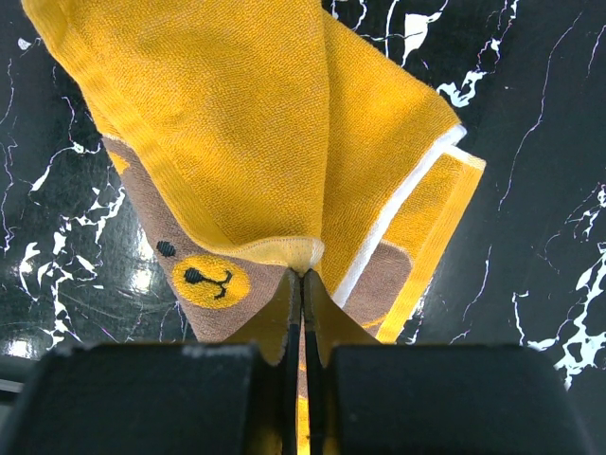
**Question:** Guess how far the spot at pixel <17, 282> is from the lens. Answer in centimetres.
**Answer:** Along the camera's viewing axis, the spot at pixel <17, 282> is 23.2 centimeters out.

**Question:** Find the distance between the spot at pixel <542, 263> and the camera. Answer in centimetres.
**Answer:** From the viewpoint of this photo, the spot at pixel <542, 263> is 23.8 centimeters away.

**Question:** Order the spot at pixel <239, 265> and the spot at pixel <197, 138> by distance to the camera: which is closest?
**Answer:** Of the spot at pixel <197, 138> and the spot at pixel <239, 265>, the one nearer the lens is the spot at pixel <197, 138>.

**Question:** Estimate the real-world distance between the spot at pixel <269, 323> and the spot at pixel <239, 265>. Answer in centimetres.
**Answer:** The actual distance between the spot at pixel <269, 323> and the spot at pixel <239, 265> is close to 12.8 centimeters.

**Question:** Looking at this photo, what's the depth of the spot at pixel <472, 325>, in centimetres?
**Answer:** Relative to the camera, the spot at pixel <472, 325> sits at a depth of 24.9 centimeters.

